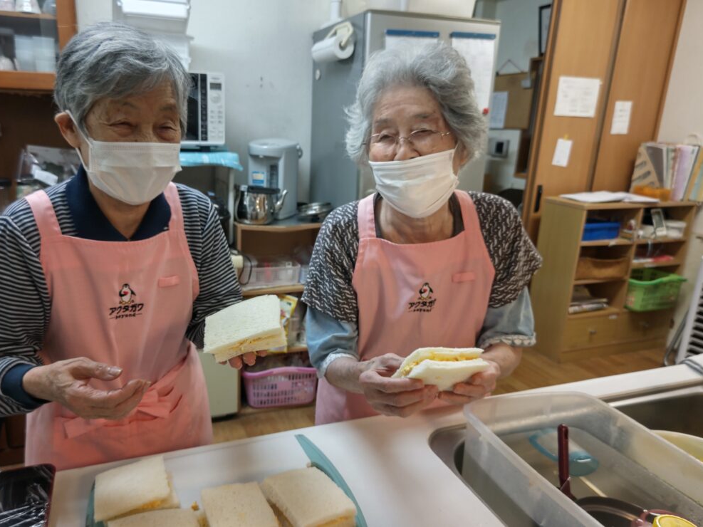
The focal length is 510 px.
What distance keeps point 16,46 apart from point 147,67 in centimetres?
163

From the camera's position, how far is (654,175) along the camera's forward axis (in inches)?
140

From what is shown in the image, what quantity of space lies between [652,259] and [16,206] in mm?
3790

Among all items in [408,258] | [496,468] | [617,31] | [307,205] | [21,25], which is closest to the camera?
[496,468]

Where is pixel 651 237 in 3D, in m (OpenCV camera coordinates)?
(2.02, -0.17, 3.45)

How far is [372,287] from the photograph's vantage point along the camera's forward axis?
125 centimetres

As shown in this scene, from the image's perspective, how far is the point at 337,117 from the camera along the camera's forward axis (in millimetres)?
2736

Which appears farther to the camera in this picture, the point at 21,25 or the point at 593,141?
the point at 593,141

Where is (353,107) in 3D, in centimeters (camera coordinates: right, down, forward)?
(1, -42, 137)

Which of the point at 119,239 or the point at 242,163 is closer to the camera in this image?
the point at 119,239

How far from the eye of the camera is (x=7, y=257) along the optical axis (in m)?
0.96

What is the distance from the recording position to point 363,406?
4.29 ft

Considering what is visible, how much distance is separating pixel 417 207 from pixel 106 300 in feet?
2.38

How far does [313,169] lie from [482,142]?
1936 millimetres

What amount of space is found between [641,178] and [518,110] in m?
0.99

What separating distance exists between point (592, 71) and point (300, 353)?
261 cm

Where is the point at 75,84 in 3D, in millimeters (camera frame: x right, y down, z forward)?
(-521, -338, 964)

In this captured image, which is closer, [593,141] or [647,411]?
[647,411]

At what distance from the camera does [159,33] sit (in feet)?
7.75

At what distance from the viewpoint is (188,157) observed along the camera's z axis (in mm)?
2404

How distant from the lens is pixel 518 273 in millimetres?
1327

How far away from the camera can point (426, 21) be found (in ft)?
8.14

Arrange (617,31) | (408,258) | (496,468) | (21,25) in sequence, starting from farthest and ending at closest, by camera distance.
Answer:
(617,31), (21,25), (408,258), (496,468)
